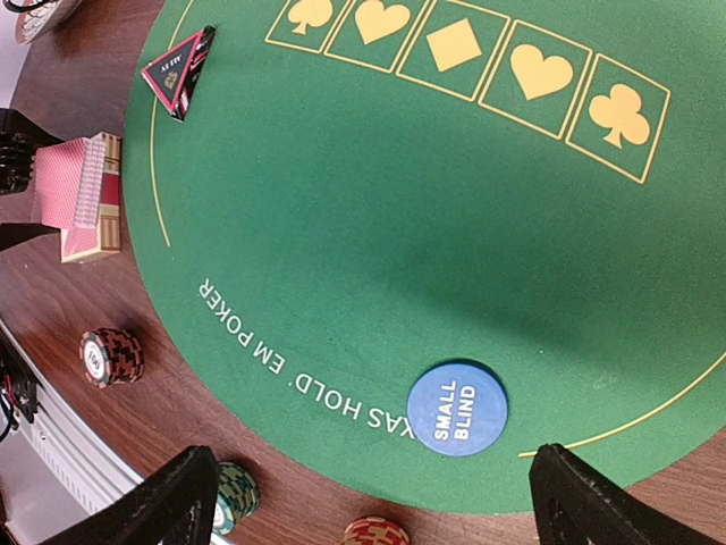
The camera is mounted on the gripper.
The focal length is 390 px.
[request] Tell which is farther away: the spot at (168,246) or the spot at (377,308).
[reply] The spot at (168,246)
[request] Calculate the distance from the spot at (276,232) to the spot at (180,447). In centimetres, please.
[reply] 17.3 cm
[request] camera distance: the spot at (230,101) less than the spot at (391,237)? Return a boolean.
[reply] False
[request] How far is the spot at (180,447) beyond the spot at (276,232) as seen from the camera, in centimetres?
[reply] 3.2 cm
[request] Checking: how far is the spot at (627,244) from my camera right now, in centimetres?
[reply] 14.9 cm
